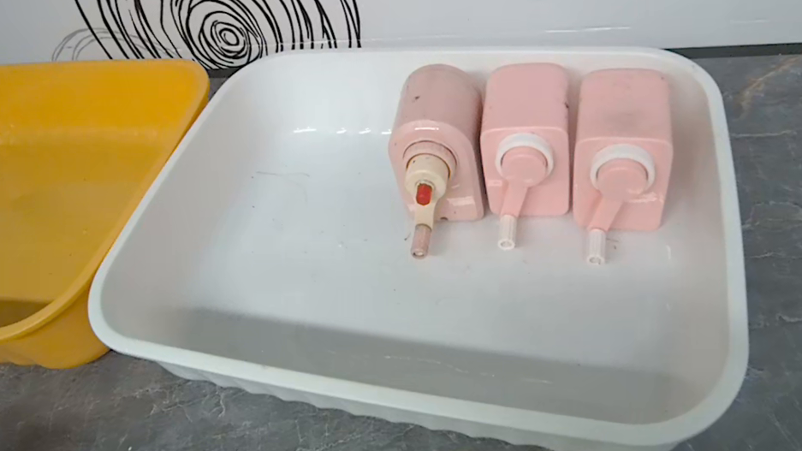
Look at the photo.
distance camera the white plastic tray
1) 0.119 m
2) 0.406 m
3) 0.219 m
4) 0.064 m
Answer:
2
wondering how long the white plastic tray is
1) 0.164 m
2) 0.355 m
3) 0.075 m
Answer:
2
